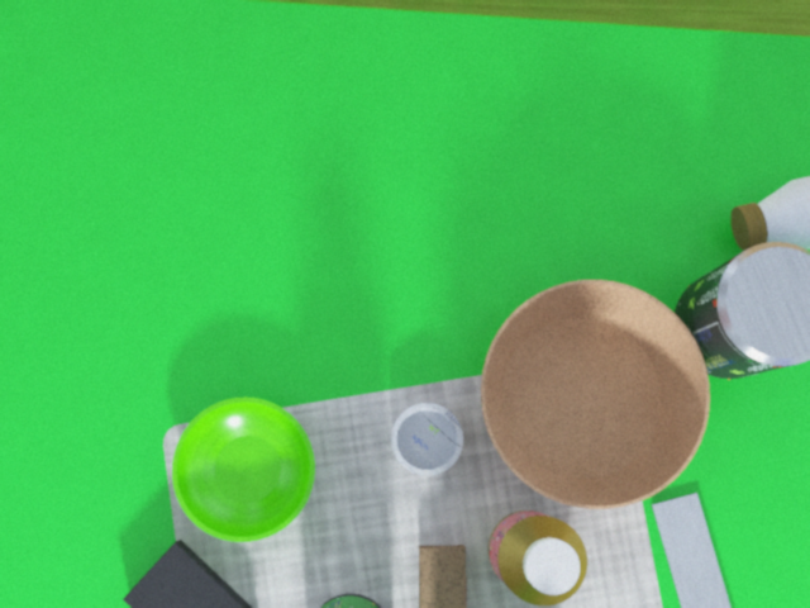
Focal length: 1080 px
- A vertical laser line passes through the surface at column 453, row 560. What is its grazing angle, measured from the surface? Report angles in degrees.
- 90 degrees
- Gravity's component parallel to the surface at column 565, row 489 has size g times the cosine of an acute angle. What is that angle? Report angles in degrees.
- 20 degrees
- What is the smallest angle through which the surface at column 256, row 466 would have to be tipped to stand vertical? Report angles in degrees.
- 90 degrees
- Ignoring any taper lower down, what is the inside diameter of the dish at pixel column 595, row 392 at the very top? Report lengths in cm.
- 13.9 cm
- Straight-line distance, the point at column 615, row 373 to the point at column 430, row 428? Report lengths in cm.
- 13.1 cm
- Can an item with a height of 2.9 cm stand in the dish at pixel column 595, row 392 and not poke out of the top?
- yes
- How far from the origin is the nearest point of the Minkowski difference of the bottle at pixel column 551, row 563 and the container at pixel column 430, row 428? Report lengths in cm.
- 4.9 cm
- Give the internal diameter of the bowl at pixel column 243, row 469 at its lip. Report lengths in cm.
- 8.6 cm
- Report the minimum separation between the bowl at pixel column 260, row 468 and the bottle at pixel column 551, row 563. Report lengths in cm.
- 12.1 cm
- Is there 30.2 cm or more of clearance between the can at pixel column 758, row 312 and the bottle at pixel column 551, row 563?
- no
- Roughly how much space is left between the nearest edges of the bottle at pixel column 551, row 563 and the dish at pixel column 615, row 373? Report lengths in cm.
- 1.0 cm
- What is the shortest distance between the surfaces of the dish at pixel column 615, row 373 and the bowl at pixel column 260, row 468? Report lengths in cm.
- 11.4 cm
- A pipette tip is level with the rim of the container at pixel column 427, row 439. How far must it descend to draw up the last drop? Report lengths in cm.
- 1.8 cm
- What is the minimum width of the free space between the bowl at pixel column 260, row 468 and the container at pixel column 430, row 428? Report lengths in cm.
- 5.1 cm
